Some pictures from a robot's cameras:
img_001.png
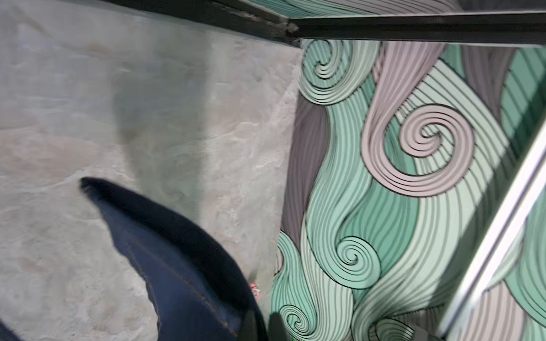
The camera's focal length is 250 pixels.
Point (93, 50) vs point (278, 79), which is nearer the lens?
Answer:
Point (93, 50)
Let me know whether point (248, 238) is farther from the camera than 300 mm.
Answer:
Yep
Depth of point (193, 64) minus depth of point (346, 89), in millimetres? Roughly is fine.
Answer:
-215 mm
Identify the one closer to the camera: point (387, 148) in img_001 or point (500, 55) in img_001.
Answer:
Point (500, 55) in img_001
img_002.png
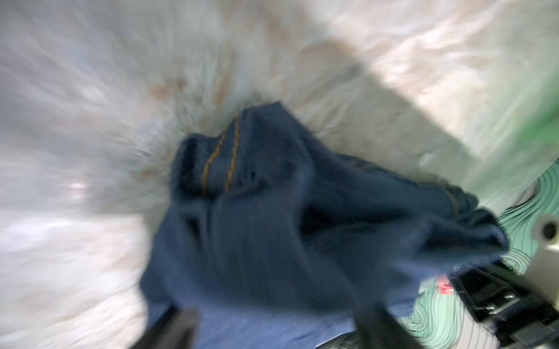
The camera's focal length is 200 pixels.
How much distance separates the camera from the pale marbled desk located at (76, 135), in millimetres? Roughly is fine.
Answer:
66 mm
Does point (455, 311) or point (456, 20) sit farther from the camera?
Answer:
Point (455, 311)
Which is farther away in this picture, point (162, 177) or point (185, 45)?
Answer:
Point (162, 177)
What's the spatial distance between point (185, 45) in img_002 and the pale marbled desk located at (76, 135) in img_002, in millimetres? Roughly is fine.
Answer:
46 mm
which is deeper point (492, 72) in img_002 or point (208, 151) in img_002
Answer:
Point (492, 72) in img_002
